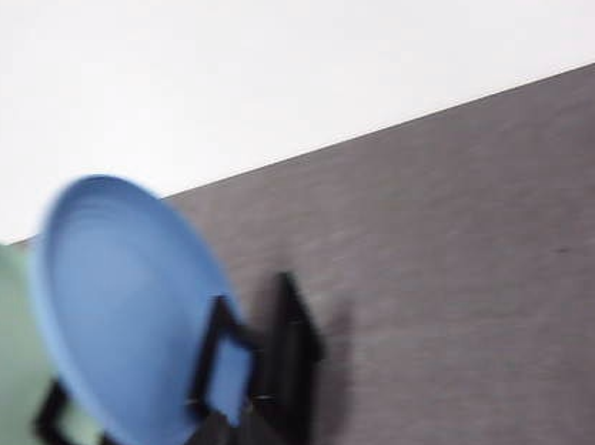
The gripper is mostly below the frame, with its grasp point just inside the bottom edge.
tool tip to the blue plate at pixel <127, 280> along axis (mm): 305
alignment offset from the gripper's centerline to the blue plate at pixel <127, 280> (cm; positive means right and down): (-7.0, 8.9)
